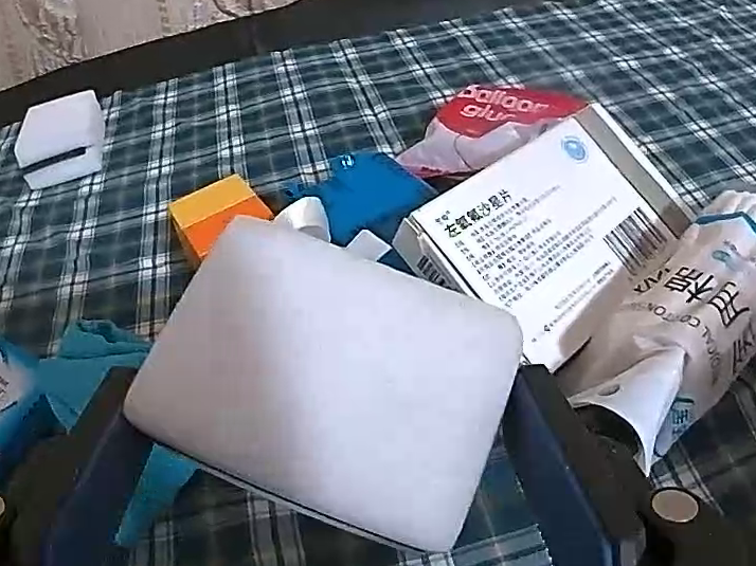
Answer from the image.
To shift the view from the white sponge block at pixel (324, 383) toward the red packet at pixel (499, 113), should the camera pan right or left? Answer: right
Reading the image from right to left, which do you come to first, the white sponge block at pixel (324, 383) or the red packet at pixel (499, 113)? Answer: the red packet
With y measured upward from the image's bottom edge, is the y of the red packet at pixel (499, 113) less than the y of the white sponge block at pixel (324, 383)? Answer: no
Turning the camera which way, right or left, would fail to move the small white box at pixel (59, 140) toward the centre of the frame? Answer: right
